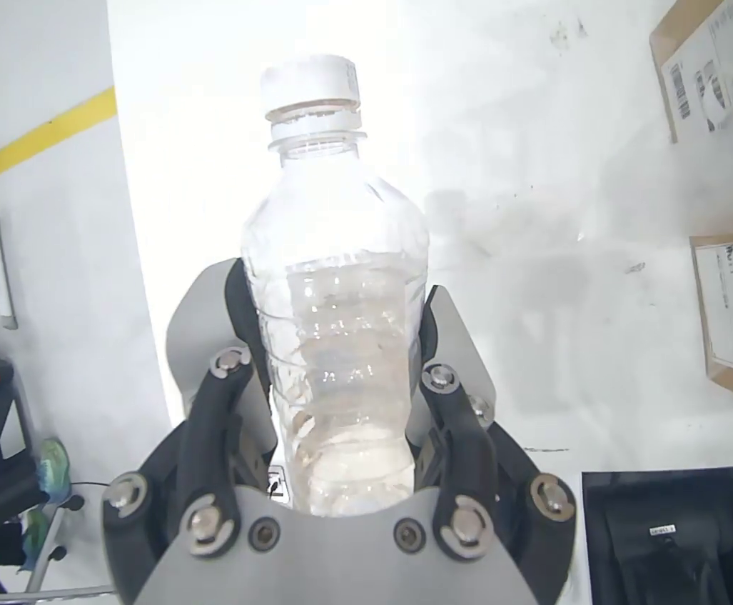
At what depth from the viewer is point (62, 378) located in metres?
1.25

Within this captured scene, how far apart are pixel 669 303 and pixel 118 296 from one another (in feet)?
4.59

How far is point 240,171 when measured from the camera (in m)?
0.30

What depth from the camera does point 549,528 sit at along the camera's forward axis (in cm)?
6.8

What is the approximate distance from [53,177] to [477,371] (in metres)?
1.66

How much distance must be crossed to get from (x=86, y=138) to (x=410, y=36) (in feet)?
4.48

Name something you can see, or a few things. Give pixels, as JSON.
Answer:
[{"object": "clear plastic bottle", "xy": [335, 285]}]

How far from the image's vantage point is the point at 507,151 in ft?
0.81

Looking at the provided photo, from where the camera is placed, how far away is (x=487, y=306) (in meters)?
0.27

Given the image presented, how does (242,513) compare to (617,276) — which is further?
(617,276)

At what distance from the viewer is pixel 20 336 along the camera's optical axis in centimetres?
127.9

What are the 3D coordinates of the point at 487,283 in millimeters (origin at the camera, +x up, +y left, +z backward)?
(14, -91, -264)

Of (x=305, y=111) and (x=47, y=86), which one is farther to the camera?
(x=47, y=86)

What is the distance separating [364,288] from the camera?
0.10 meters

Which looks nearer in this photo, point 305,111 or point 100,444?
point 305,111

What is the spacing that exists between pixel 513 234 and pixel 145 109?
364 mm

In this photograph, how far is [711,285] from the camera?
8.65 inches

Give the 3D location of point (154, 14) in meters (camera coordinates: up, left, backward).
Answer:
(0.284, 0.208, -0.298)
